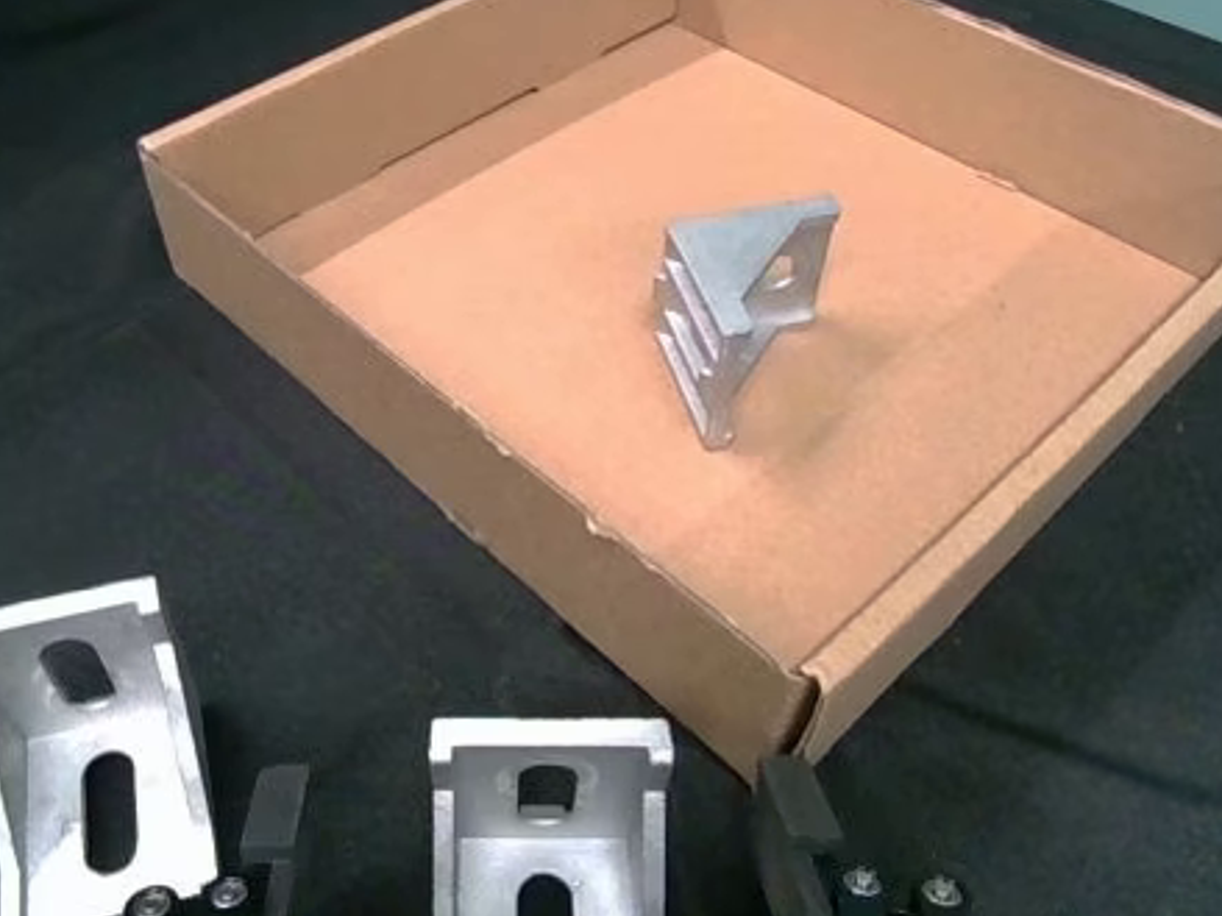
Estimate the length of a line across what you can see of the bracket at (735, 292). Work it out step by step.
Physical size ≈ 5.2 cm
Endpoints: (700, 435), (756, 211)
Apparent size = √((756 − 700)² + (435 − 211)²) = 231 px
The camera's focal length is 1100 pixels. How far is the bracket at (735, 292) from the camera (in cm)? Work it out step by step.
Distance from the camera = focal length × physical size / apparent size = 1100 × 5.2 / 231 = 24.8 cm
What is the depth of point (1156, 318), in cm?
27.6
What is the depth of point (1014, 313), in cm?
27.9
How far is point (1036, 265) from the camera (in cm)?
29.1
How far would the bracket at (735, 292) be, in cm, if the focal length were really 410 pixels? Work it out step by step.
Distance from the camera = focal length × physical size / apparent size = 410 × 5.2 / 231 = 9.2 cm
